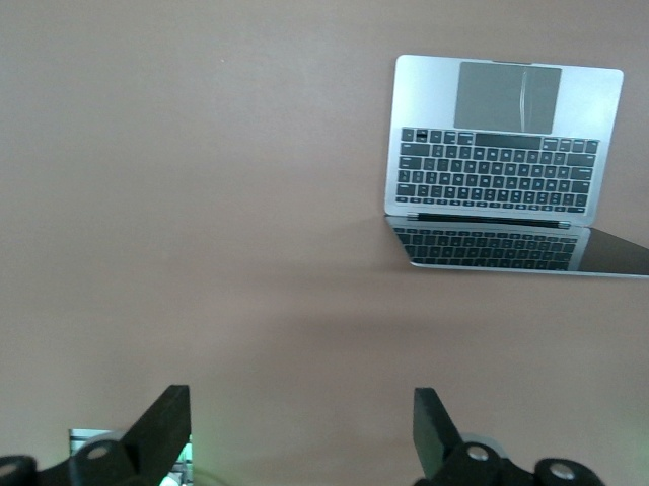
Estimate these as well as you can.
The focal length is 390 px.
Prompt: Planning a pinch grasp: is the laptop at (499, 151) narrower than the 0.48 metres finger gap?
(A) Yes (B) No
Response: (A) Yes

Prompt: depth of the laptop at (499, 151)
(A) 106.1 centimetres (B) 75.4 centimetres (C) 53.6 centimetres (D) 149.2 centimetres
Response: (C) 53.6 centimetres

